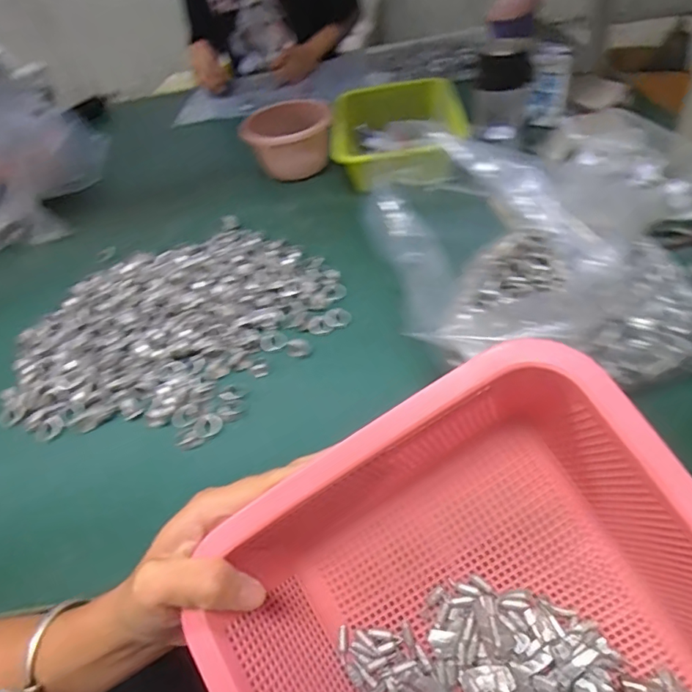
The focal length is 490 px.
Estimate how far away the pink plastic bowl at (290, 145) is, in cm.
81.6
